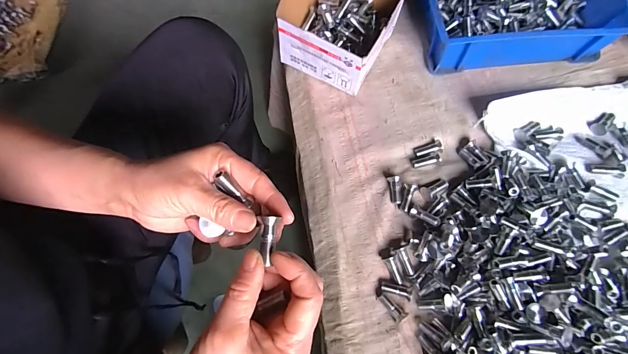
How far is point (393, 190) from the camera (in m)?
0.421
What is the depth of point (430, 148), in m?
0.448
